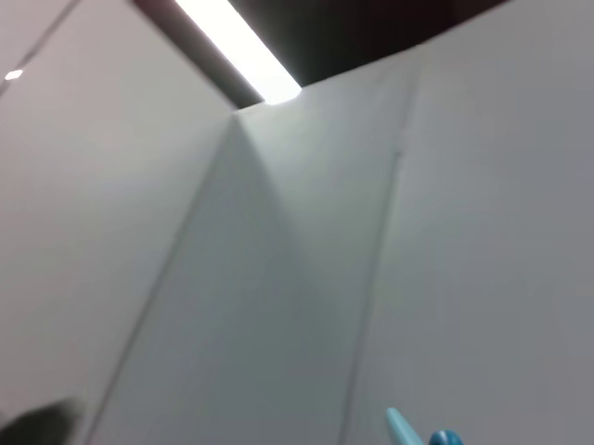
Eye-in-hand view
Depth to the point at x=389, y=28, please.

Depth: 95.4in.

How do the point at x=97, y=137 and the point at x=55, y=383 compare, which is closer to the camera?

The point at x=55, y=383 is nearer the lens.

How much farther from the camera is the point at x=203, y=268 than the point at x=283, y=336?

7.4in farther.

